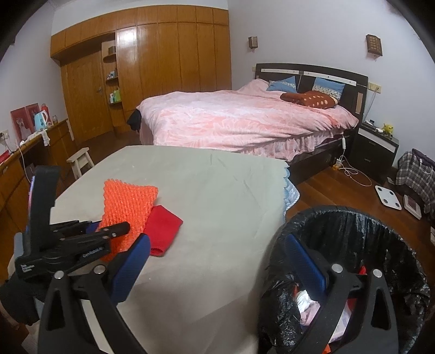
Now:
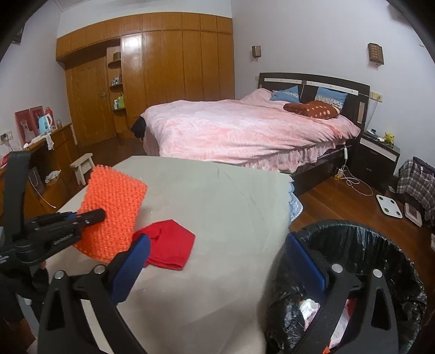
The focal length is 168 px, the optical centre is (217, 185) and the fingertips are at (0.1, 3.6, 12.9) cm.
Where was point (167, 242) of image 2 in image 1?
[153, 228]
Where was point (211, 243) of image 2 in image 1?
[202, 229]
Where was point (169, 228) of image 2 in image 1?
[156, 214]
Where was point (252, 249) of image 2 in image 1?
[245, 236]
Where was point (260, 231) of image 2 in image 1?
[253, 218]
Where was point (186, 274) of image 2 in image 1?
[174, 261]
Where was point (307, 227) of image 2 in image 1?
[303, 212]
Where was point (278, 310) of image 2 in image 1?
[270, 301]
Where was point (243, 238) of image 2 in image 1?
[235, 224]
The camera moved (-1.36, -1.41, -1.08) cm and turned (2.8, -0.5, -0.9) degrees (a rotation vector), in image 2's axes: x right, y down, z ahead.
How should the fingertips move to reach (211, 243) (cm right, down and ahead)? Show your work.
Match in image 1: (202, 229)
Lens distortion: small
Without the rotation = (202, 229) rotated by (-2.8, 0.5, 0.9) degrees = (203, 238)
Disparity in x = 203 − 211 = -8 px, too small to triangulate
Depth ≈ 25.7 cm
Right of the camera ≈ -1.0 cm
Down from the camera ≈ 9.2 cm
From the fingertips = (right, down, depth) − fingertips = (-1.0, 9.2, 25.7) − (0.1, 3.6, 12.9) = (-1.1, 5.6, 12.8) cm
Would the fingertips close on that exact spot? no
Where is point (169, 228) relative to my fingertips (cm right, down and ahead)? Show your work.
Match in image 1: (156, 214)
Lens distortion: small
Without the rotation = (156, 214) rotated by (-2.8, 0.5, 0.9) degrees = (157, 221)
Disparity in x = 157 − 169 = -12 px
Pixels from centre = 157 − 217 = -60 px
Depth = (focal length × move right − pixels from centre × move ahead) ÷ disparity = (168 × (-1.36) − (-60) × (-1.08)) ÷ (-12) = (-228.48 − 64.8) ÷ (-12) = -293.28 ÷ (-12) = 24.4 cm
Right of the camera ≈ -7.5 cm
Down from the camera ≈ 6.6 cm
From the fingertips = (right, down, depth) − fingertips = (-7.5, 6.6, 24.4) − (0.1, 3.6, 12.9) = (-7.6, 3.0, 11.5) cm
Would the fingertips close on that exact spot? no
